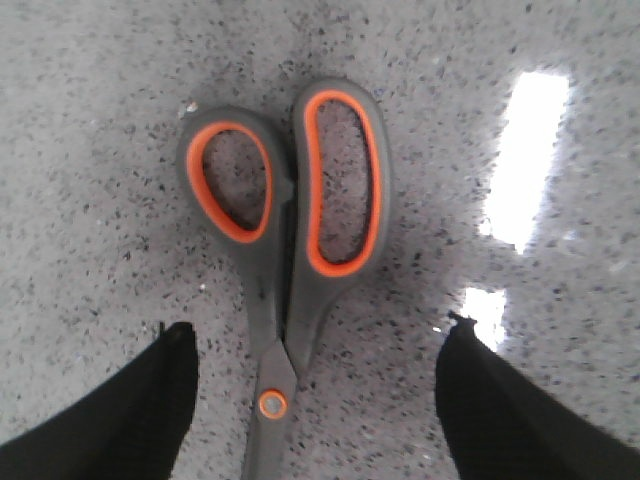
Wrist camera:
Query: What depth does the camera see point x=36, y=156 at in mm? Number only.
Result: 198
Query: Determine the distance from point x=584, y=321 to point x=342, y=61. In mm, please. Number only.
Result: 126
Query: Is point x=342, y=61 at less than 80 millimeters from the camera?
Result: No
Query: Guess how far point x=57, y=109 is from the lens. In mm, please. Number only.
Result: 194
